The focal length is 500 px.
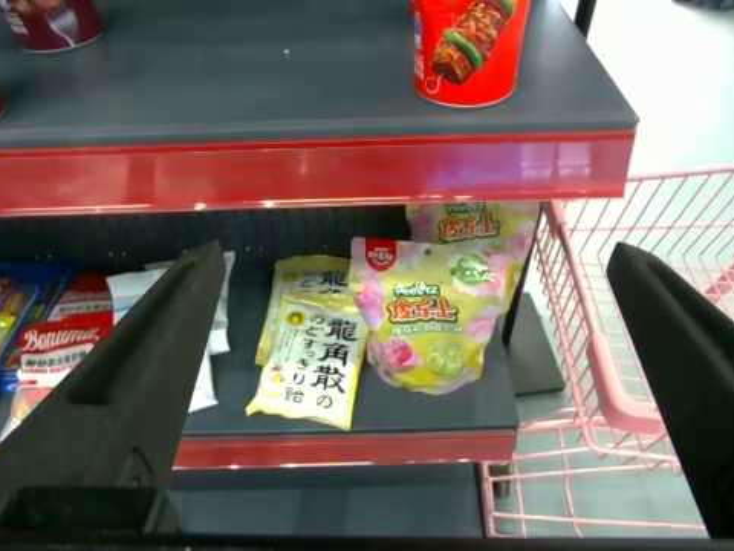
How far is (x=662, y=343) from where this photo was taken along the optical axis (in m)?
0.10

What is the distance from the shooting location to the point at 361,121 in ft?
0.98

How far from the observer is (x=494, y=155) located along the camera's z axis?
0.30m

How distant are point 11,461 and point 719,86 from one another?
8.970 feet

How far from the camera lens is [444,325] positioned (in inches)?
22.37

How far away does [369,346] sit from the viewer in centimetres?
64.7

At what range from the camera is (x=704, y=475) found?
8.8 centimetres

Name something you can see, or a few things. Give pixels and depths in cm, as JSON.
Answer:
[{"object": "red can", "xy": [470, 46], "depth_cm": 28.1}]

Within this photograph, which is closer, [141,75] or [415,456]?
[141,75]

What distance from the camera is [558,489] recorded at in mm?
1018

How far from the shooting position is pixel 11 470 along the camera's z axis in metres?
0.07

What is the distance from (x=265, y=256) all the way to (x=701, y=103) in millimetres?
2113

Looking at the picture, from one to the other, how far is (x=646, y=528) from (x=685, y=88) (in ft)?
6.35

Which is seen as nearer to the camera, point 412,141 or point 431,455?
point 412,141

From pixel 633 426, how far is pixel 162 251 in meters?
0.68

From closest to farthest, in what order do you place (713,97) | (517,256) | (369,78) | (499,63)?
1. (499,63)
2. (369,78)
3. (517,256)
4. (713,97)

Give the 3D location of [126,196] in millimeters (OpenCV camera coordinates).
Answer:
(-149, -49, 312)

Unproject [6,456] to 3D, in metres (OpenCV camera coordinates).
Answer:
(-0.048, 0.024, 0.068)
